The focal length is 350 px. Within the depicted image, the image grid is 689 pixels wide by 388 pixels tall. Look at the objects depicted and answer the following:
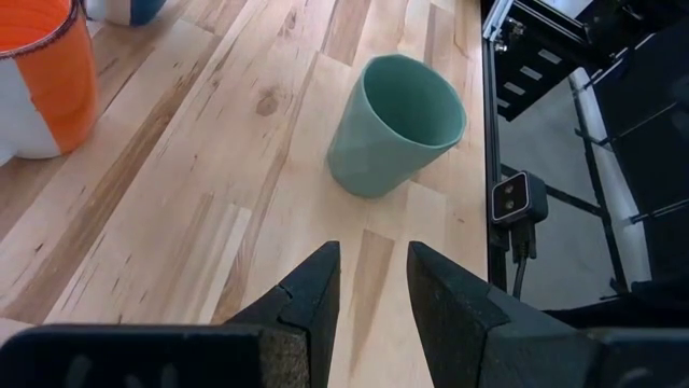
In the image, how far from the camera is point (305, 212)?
0.293m

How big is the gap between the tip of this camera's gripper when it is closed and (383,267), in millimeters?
194

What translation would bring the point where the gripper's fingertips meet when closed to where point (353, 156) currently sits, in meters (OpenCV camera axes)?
(-0.005, -0.051, 0.170)

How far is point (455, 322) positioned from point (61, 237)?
254 millimetres

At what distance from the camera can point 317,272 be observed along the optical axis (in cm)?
8.1

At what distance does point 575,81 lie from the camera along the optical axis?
8.509 feet

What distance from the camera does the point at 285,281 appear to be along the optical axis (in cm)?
7.6

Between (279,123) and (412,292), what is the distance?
0.846 ft

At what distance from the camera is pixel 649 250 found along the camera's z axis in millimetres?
1954

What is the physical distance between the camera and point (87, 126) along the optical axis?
243 millimetres

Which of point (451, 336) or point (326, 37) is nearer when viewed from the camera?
point (451, 336)

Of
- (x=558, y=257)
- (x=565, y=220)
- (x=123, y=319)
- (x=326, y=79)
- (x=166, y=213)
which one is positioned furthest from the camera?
(x=565, y=220)

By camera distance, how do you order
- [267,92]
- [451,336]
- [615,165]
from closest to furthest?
1. [451,336]
2. [267,92]
3. [615,165]

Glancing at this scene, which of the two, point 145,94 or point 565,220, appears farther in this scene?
point 565,220

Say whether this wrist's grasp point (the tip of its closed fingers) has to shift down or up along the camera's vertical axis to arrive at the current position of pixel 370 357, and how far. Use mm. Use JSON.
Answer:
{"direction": "down", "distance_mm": 101}

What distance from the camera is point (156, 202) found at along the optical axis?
253 millimetres

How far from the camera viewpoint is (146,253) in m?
0.235

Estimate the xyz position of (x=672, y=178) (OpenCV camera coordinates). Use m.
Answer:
(1.817, -0.103, 1.926)

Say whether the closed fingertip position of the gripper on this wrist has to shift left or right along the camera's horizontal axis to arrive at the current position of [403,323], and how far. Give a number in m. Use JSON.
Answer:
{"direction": "right", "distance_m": 0.035}

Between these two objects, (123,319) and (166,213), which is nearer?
(123,319)

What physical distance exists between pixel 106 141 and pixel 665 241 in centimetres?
254.0

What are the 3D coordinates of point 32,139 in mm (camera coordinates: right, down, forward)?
(-191, -35, 209)

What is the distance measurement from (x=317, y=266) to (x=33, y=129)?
0.718 ft

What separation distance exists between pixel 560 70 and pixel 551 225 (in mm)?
1324

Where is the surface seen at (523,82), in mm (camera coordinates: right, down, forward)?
(354, -229, 693)

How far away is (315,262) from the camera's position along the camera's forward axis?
0.087m

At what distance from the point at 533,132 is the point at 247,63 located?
6.994 feet
